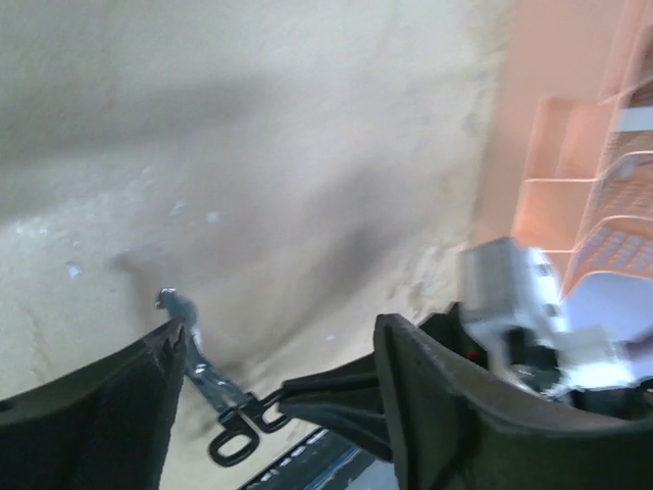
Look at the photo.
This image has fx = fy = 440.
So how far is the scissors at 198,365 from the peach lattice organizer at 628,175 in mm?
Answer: 653 mm
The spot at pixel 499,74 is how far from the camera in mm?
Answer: 405 mm
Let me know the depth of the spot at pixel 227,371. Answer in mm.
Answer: 281 mm
